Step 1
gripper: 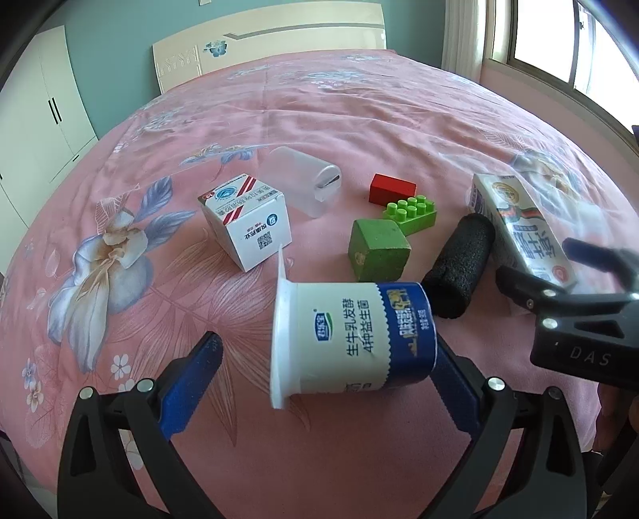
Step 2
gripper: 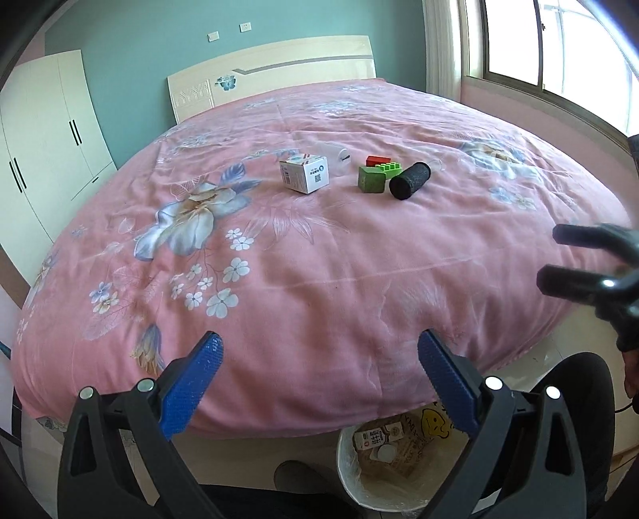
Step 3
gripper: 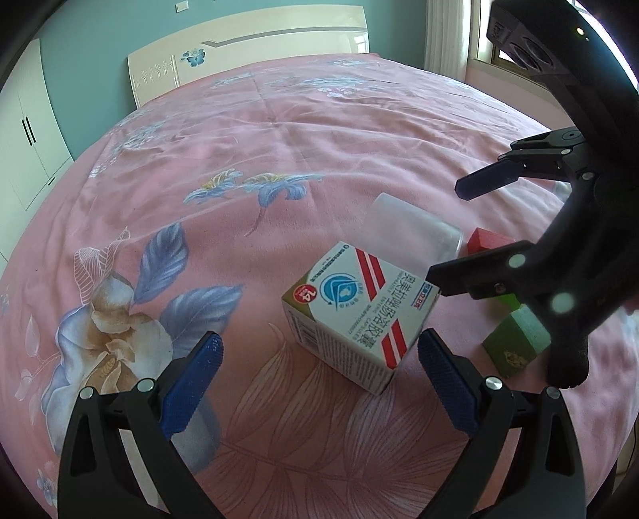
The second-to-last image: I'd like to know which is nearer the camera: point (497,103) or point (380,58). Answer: point (497,103)
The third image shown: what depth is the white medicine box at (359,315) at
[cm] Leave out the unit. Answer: 9.1
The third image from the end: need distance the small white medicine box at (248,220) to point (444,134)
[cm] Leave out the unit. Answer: 32.3
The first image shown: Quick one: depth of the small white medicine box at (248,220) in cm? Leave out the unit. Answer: 14.2
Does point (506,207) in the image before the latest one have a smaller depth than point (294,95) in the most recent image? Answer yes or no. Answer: Yes.
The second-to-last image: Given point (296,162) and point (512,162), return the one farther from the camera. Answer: point (512,162)
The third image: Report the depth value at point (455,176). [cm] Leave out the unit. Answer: 22.1
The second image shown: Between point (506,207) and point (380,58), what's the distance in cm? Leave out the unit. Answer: 221.7
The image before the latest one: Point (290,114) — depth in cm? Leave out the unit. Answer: 78.6
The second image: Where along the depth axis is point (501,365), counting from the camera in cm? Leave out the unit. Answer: 25.4
